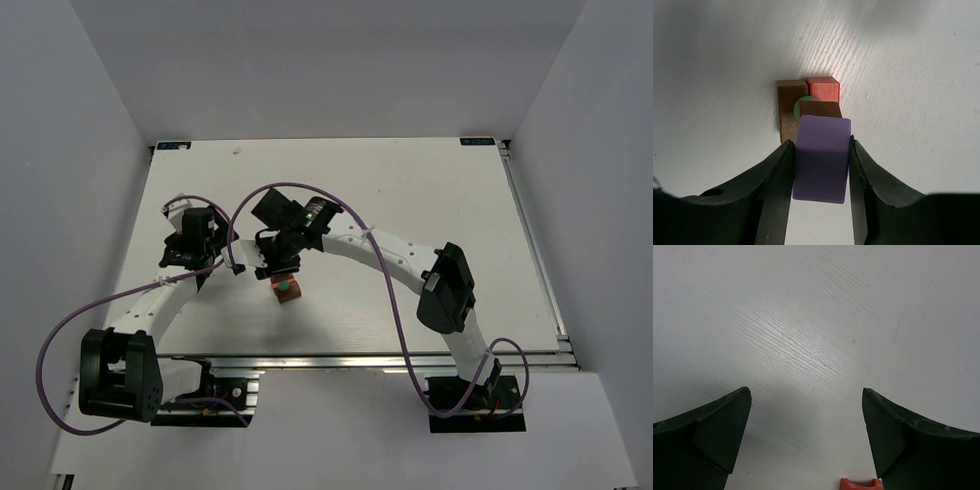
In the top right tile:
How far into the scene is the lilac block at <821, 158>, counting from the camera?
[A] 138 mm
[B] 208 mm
[A]
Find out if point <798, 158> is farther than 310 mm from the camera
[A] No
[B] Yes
[A]
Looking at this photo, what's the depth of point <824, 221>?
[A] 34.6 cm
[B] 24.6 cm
[A]
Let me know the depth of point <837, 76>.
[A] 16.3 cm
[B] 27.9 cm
[B]
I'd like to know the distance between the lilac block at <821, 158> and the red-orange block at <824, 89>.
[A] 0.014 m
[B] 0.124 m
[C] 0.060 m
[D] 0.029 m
[B]
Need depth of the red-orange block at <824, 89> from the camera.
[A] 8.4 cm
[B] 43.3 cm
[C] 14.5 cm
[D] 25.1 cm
[D]
